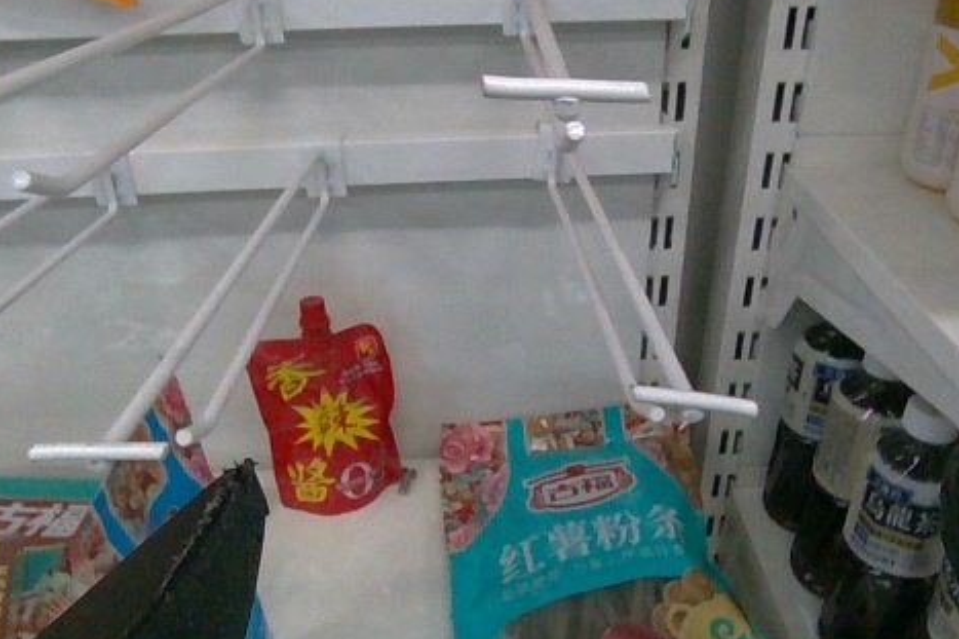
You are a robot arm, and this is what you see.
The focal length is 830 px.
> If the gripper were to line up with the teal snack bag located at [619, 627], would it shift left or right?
right
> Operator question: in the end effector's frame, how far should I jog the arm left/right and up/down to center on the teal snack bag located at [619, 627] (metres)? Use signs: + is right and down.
0.047, 0.322
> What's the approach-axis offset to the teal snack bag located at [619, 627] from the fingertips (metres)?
0.239
